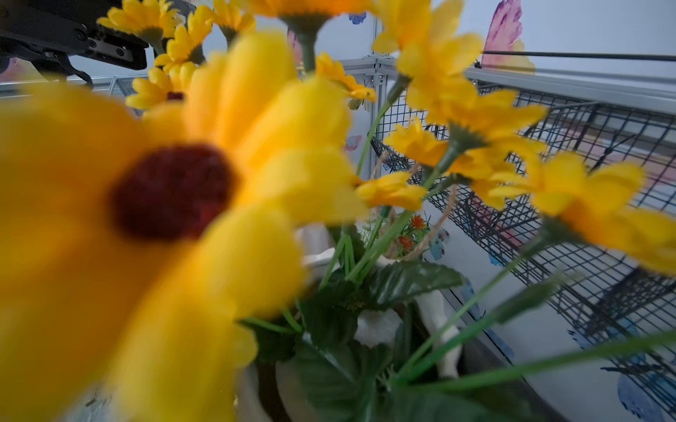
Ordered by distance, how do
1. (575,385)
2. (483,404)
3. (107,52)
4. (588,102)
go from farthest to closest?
1. (575,385)
2. (588,102)
3. (107,52)
4. (483,404)

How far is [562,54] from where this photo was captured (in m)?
0.252

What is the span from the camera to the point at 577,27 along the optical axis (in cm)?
26.1

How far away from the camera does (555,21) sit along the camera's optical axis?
279 mm

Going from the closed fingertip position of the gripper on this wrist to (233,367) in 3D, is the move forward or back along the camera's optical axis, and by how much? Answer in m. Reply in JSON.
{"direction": "back", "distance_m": 0.041}

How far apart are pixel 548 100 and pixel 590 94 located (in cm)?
4.3

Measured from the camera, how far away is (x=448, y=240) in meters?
0.527

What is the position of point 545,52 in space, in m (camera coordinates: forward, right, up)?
(0.266, 0.233, 0.165)

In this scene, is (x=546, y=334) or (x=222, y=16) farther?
(x=546, y=334)

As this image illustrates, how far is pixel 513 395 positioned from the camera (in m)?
0.063

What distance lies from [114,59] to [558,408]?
68.3cm

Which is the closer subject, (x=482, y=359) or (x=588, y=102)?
(x=482, y=359)

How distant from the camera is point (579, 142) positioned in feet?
0.891

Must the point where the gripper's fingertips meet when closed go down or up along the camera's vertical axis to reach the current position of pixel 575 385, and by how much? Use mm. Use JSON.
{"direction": "down", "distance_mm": 179}

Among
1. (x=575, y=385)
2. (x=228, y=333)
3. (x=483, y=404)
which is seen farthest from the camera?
(x=575, y=385)

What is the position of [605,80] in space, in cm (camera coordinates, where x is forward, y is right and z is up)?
(24.0, 27.0, 12.3)

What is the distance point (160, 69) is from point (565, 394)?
22.39 inches

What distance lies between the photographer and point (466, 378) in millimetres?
85

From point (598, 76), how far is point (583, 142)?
6.5 cm

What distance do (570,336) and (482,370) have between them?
0.383m

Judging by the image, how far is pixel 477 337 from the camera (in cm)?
46.3

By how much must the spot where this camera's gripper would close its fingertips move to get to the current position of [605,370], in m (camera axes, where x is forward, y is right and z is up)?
(0.201, 0.333, -0.138)

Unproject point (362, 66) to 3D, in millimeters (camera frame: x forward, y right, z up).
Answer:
(594, 58, 334)

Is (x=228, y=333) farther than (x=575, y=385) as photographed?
No

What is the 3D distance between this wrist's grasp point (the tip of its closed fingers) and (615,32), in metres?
0.378

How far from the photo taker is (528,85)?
0.948 ft

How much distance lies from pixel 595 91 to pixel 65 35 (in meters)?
0.471
